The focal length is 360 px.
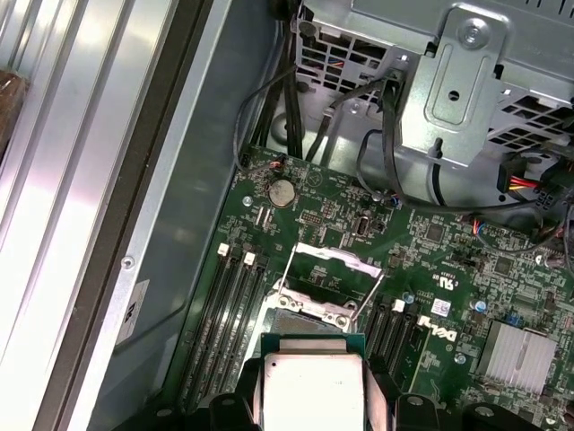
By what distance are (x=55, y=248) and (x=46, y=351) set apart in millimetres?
91

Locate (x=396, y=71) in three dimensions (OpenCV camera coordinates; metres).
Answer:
(0.070, -0.095, 0.224)

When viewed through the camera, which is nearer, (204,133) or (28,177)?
(204,133)

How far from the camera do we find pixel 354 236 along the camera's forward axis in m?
0.276

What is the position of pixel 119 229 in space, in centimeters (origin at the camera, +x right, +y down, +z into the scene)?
(-6.1, 0.3, 12.9)

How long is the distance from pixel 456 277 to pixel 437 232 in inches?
1.50

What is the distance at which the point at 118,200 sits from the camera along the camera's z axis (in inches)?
5.10

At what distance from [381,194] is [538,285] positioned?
5.54 inches

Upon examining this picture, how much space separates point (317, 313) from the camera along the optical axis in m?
0.269

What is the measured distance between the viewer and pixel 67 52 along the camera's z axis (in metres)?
0.309

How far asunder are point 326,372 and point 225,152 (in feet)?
0.508

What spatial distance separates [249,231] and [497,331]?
0.202m

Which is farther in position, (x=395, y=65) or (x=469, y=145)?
(x=395, y=65)

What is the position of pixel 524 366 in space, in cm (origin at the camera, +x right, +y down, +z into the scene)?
(17.7, 10.8, 26.0)

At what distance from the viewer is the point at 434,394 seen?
273mm

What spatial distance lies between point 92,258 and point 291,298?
16.6 cm

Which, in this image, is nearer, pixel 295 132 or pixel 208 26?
pixel 208 26

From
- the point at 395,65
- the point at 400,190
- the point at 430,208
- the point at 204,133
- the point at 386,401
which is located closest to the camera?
the point at 386,401

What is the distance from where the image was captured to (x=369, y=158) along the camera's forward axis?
29.2 cm

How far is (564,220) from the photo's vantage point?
26.5 cm

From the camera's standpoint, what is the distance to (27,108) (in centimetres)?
30.8

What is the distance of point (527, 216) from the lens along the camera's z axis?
0.289 metres

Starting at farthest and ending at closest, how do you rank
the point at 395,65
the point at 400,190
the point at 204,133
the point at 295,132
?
the point at 295,132, the point at 400,190, the point at 395,65, the point at 204,133
